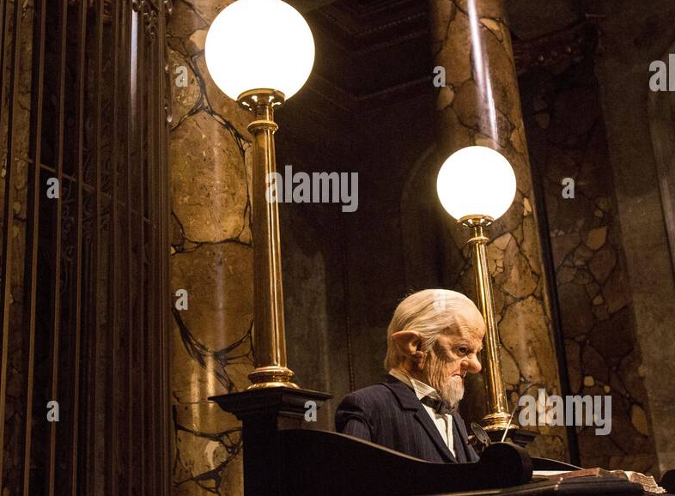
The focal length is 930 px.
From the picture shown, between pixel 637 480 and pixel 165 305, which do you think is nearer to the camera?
pixel 637 480

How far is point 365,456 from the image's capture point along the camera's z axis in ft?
7.87

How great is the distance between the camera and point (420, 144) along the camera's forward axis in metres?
12.1

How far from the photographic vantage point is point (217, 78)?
3.08 meters

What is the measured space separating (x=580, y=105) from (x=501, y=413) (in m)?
6.81

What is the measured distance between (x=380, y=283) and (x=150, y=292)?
29.0 ft

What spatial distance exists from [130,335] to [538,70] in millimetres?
8541

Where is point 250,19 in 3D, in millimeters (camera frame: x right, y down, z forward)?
(-287, -753, 3023)

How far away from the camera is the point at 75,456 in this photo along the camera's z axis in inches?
107

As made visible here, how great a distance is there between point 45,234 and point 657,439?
631cm

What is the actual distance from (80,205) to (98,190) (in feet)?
0.50

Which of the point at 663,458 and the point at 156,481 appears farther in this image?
the point at 663,458

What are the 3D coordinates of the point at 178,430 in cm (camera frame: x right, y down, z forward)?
(-57, 65, 331)

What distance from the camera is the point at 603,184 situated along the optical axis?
10.3 meters

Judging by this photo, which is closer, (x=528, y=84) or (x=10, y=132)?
(x=10, y=132)

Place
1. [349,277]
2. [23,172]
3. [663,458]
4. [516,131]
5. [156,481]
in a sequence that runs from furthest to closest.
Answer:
[349,277], [663,458], [516,131], [23,172], [156,481]

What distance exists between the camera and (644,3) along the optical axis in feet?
33.9

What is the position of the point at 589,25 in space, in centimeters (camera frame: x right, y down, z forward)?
(281, -249, 1037)

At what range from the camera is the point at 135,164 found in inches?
140

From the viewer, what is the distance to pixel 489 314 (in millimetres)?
4632

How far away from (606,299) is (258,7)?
771 centimetres

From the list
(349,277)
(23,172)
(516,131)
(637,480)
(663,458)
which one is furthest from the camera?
(349,277)

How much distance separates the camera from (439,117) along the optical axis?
755cm
